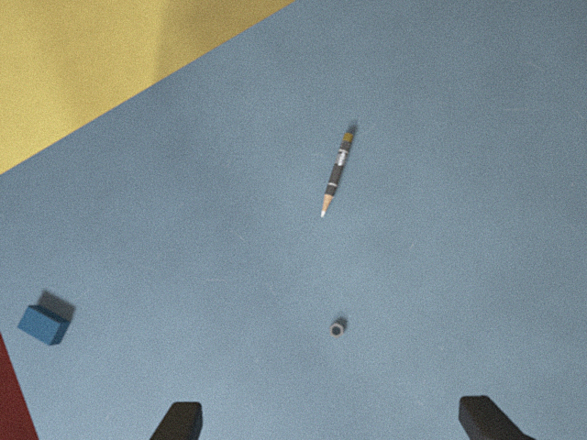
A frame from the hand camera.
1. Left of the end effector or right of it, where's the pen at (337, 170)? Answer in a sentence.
With respect to the fingers, the pen at (337, 170) is located on the right.
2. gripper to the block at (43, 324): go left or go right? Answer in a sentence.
To bring the tool in line with the block at (43, 324), nudge it left.
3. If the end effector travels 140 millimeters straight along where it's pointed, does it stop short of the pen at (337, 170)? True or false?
True.
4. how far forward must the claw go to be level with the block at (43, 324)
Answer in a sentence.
Measured along the approach axis, the fingertips are short of the block at (43, 324) by 29.0 centimeters.
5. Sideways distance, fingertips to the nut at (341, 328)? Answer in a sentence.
Lining my fingers up with the nut at (341, 328) takes a sideways move of 3.6 centimeters to the right.
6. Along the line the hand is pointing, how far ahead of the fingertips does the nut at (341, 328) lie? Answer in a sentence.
Moving straight along its axis, the tool tip reaches the level of the nut at (341, 328) after 26.2 centimeters.
